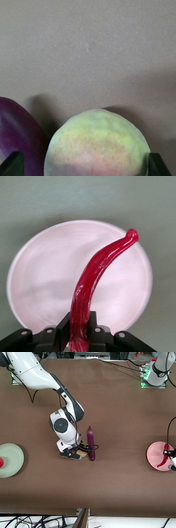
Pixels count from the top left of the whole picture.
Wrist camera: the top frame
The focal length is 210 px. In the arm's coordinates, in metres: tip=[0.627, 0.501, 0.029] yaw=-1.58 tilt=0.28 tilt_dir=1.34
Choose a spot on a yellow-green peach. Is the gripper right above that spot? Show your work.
Yellow-green peach: at (97, 158)
Where the gripper would land: (87, 157)
Offset right in the picture ≈ 0.017 m
Offset up in the picture ≈ 0.014 m
Picture right, in the arm's axes = (cos(yaw), sin(yaw)) = (cos(-1.58), sin(-1.58)) = (-0.009, -1.000)
Picture up, in the arm's axes = (-sin(yaw), cos(yaw)) = (1.000, -0.009)
Move = offset right * picture right + offset up * picture up = 0.017 * (-0.009, -1.000) + 0.014 * (1.000, -0.009) = (0.014, -0.017) m
New position = tip + move = (0.627, 0.501) + (0.014, -0.017) = (0.641, 0.484) m
Distance to move = sqrt(0.014^2 + (-0.017)^2) = 0.022 m
Lined up (within 0.02 m)? 0.022 >= 0.02, so no
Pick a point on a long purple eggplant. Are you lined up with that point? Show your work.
Long purple eggplant: at (12, 129)
Where the gripper would land: (87, 157)
Offset right in the picture ≈ -0.055 m
Offset up in the picture ≈ 0.023 m
Picture right, in the arm's axes = (cos(yaw), sin(yaw)) = (cos(-1.58), sin(-1.58)) = (-0.009, -1.000)
Picture up, in the arm's axes = (-sin(yaw), cos(yaw)) = (1.000, -0.009)
Move = offset right * picture right + offset up * picture up = -0.055 * (-0.009, -1.000) + 0.023 * (1.000, -0.009) = (0.023, 0.055) m
New position = tip + move = (0.627, 0.501) + (0.023, 0.055) = (0.650, 0.556) m
Distance to move = sqrt(0.023^2 + 0.055^2) = 0.060 m
Lined up (within 0.02 m)? 0.060 >= 0.02, so no
